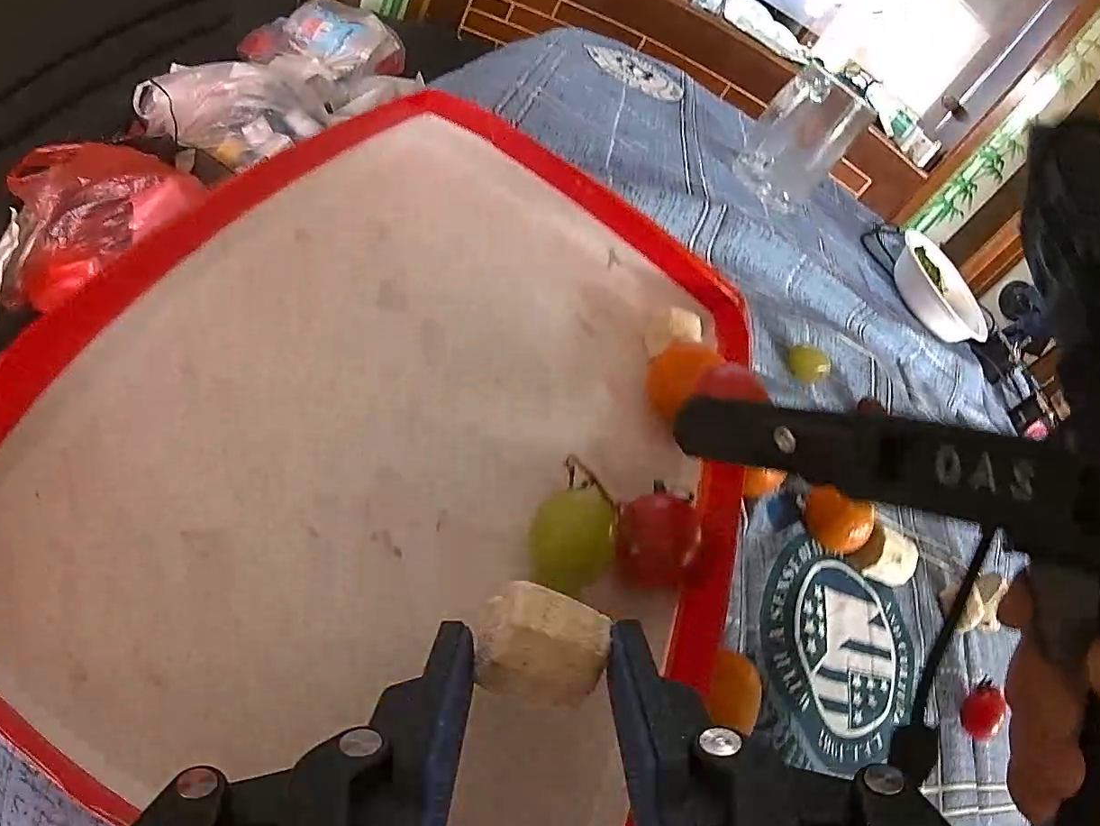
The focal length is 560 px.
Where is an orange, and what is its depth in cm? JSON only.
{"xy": [673, 372], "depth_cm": 21.2}
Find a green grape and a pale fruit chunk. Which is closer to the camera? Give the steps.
Green grape: pixel (573, 527), depth ≈ 15.7 cm
Pale fruit chunk: pixel (543, 645), depth ≈ 10.9 cm
Comparison: 10.9 < 15.7
Closer to the camera: pale fruit chunk
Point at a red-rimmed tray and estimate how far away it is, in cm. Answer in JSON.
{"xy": [213, 507], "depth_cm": 12.8}
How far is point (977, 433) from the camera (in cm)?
7.5
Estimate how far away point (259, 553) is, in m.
0.130
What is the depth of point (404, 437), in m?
0.165
